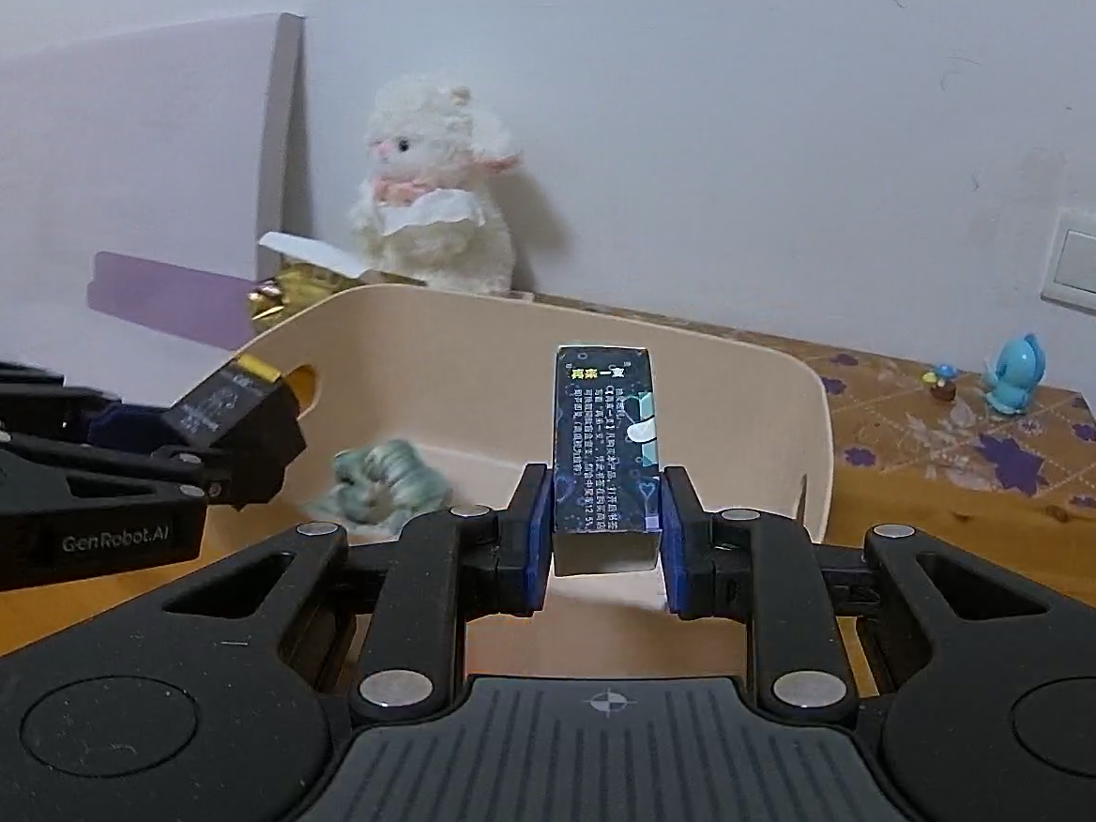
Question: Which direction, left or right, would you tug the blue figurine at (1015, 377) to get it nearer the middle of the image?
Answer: left

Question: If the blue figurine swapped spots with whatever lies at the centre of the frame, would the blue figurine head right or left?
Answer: left

